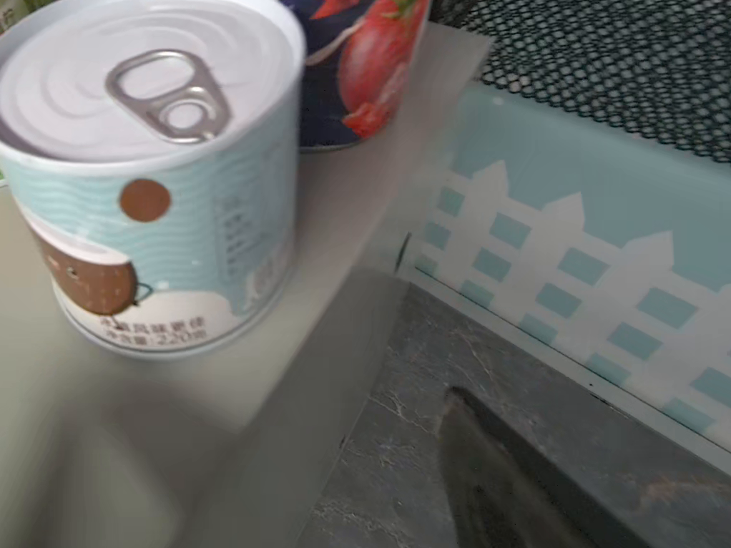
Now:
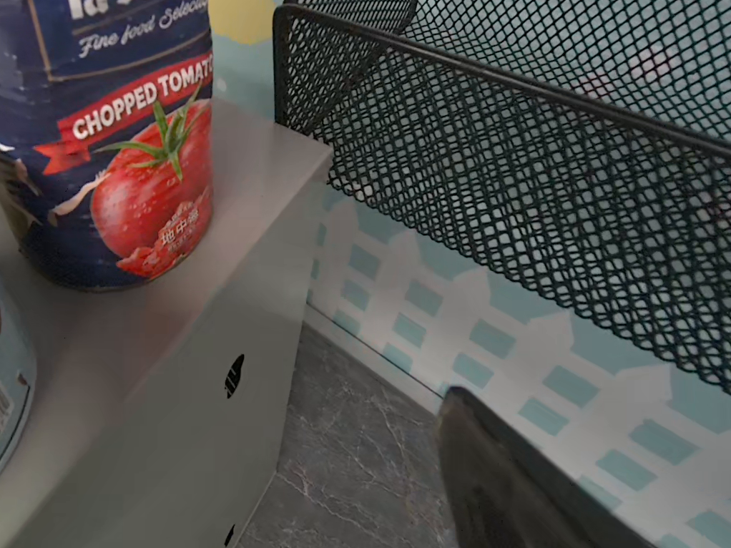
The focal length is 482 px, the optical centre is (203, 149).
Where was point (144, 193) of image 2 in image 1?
[383, 45]
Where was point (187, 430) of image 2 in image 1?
[374, 291]
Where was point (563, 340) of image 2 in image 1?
[663, 261]
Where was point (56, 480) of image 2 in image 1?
[335, 282]
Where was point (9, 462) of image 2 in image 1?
[288, 271]
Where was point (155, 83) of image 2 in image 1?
out of view
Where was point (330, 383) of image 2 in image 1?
[413, 317]
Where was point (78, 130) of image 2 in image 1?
out of view
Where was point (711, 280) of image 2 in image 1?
out of view
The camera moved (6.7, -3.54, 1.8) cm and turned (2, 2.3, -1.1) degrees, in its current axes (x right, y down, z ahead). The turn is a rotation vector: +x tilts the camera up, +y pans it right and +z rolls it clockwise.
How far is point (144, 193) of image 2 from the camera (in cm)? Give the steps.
Same point in image 1: (383, 45)
Lens distortion: small
Without the rotation = (383, 45) rotated by (-2, -2.3, 1.1) degrees = (362, 67)
Parallax in x = 362 − 144 = 218 px
Pixels from centre = 362 − 203 = 159 px
Depth = (focal length × move right − pixels from centre × move ahead) ÷ parallax = (482 × 6.7 − 159 × 1.8) ÷ 218 = (3229.4 − 286.2) ÷ 218 = 2943.2 ÷ 218 = 13.5 cm
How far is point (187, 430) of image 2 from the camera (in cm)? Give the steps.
Same point in image 1: (374, 291)
Lens distortion: small, but non-square pixels can throw off triangulation
Depth by eye ≈ 17.9 cm
